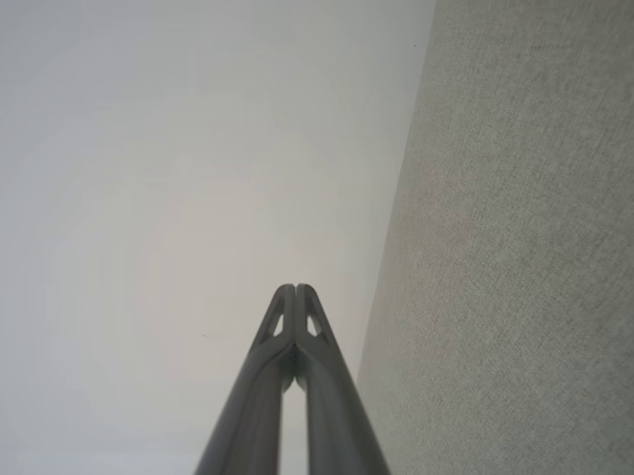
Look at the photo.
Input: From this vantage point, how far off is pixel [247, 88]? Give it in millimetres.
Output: That's 488 mm.
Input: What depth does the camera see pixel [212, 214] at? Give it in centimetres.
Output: 57.7 cm.
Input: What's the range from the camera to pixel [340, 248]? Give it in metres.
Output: Around 0.647 m.
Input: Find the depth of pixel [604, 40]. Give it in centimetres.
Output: 13.2 cm, roughly.
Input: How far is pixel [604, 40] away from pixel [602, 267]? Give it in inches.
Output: About 3.6 in apart.
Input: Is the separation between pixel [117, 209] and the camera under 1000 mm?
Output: yes
